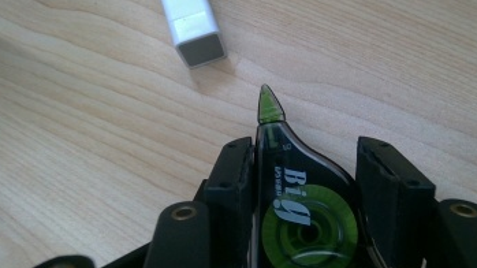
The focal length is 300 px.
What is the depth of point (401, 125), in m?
0.128
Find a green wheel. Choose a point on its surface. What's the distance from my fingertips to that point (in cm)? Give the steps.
Where the fingertips would meet: at (303, 156), depth ≈ 11.2 cm
Green wheel: at (309, 252), depth ≈ 7.9 cm
Forward = object depth - fingertip depth = 7.9 - 11.2 = -3.3 cm
Right of the fingertips ≈ -0.1 cm
Down from the fingertips ≈ 2.4 cm
Total distance = √(forward² + right² + down²) = √((-3.3)² + (-0.1)² + 2.4²) = 4.1 cm
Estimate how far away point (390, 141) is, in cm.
12.7
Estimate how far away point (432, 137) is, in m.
0.126
